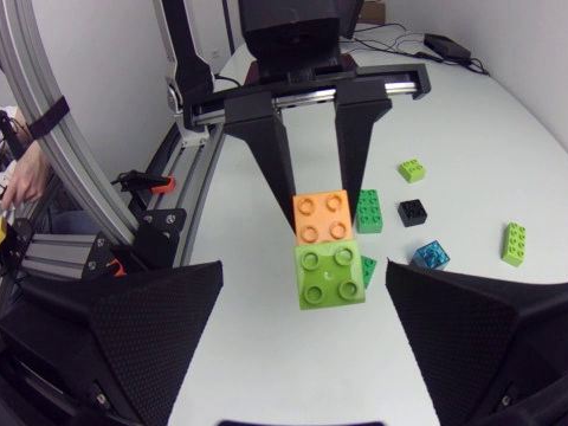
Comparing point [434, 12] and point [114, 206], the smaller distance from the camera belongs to point [114, 206].
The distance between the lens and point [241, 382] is 246 mm.
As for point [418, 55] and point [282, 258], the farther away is point [418, 55].
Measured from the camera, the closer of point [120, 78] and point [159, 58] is point [120, 78].
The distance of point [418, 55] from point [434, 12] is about 550 mm.
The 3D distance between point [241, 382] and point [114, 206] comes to 225 mm.
